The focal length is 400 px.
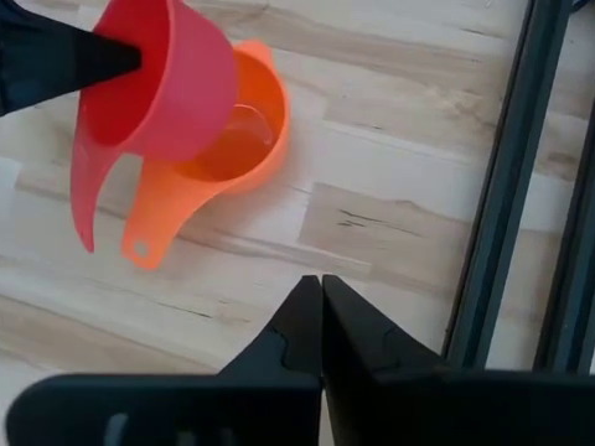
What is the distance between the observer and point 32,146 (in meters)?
0.29

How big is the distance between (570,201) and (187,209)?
9.69 inches

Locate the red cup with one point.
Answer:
(144, 92)

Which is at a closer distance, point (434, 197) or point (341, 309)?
point (341, 309)

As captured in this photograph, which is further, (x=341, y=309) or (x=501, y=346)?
(x=501, y=346)

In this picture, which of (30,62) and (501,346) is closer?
(30,62)

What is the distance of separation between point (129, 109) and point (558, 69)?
0.912ft

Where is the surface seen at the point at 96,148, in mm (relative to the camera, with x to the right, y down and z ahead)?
(-96, -36, 187)

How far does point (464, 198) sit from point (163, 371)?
234 millimetres

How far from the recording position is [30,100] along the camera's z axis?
167 mm

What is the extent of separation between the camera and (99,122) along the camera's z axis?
191 millimetres

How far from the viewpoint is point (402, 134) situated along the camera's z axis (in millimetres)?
281

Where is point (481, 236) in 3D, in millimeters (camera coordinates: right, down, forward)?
(114, 8, 254)

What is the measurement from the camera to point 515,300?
10.25 inches

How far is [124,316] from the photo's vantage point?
0.897ft

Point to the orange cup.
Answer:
(236, 124)

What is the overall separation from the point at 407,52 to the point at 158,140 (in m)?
0.20

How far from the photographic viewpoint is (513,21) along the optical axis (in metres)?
0.29

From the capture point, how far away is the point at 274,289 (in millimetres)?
271
